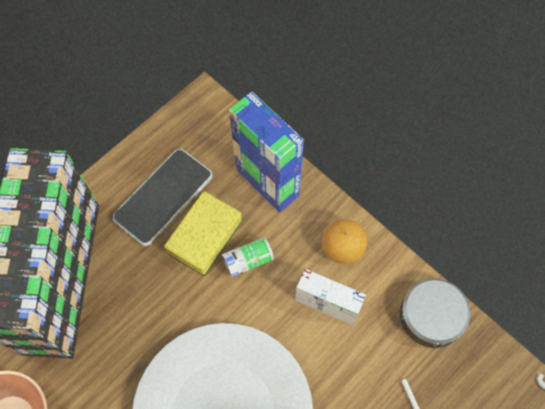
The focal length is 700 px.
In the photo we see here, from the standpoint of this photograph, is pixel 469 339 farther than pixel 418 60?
No

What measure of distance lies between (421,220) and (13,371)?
4.424 ft

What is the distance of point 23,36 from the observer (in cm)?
222.6

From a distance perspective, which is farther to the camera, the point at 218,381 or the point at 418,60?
the point at 418,60

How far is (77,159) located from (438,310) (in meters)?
1.44

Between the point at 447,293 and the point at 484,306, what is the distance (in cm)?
105.6

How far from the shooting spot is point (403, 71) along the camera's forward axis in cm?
216.4

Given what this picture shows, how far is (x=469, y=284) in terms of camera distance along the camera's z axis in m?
1.90

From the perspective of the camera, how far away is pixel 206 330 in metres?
0.89

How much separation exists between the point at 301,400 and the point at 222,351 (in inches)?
4.63

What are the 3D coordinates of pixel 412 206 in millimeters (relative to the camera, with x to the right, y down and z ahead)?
(400, 6, 1987)

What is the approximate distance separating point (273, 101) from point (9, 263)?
1.44m

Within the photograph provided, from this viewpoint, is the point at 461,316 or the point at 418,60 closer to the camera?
the point at 461,316

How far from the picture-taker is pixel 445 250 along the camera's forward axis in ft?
6.35

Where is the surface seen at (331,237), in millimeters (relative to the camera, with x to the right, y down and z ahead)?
(77, 43, 904)

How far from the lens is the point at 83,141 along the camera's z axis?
207.7 cm

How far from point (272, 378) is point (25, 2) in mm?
1842

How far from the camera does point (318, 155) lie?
2052 millimetres

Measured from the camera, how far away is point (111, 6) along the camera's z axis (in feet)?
7.44

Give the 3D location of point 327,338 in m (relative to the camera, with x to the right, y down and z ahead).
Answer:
(0.071, 0.174, 0.903)

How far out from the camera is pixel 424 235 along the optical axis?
6.406 ft
